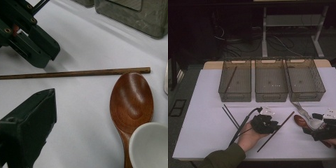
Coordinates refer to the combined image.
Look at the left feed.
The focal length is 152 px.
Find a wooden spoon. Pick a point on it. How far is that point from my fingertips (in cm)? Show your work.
Where the fingertips would meet: pixel (117, 95), depth: about 11.2 cm
Wooden spoon: pixel (131, 101), depth: about 14.1 cm
Ahead = object depth - fingertip depth = 14.1 - 11.2 = 2.9 cm
Right of the fingertips: about 1.6 cm
Down from the fingertips: about 0.8 cm
Total distance = sqrt(ahead^2 + right^2 + down^2) = sqrt(2.9^2 + 1.6^2 + 0.8^2) = 3.4 cm
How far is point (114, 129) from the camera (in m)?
0.140
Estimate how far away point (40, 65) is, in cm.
16.6
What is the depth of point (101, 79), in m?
0.182
